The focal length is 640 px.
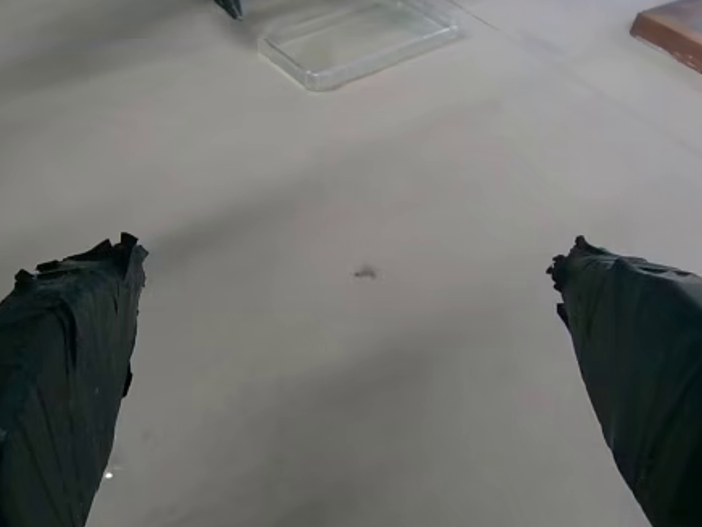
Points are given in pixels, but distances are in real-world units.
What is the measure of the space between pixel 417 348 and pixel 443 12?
270mm

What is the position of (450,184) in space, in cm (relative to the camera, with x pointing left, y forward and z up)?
(-4.4, 28.9, 3.6)

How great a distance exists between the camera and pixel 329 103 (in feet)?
1.06

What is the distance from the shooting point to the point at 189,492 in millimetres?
181

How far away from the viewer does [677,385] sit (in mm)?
75

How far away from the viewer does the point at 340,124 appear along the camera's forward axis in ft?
1.02

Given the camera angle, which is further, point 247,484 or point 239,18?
point 239,18

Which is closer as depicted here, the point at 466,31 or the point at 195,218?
the point at 195,218

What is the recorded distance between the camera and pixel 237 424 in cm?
19.8

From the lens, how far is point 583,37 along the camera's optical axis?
1.351 feet

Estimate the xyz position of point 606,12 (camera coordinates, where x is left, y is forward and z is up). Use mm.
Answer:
(-174, 442, 173)

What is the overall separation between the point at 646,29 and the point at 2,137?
0.38 m

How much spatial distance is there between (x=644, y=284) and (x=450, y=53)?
31.9 centimetres

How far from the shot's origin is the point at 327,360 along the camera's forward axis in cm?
21.9

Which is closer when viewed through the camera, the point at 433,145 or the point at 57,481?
the point at 57,481

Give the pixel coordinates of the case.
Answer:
[359, 37]

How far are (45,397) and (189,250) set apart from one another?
18.4cm

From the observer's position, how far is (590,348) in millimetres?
96
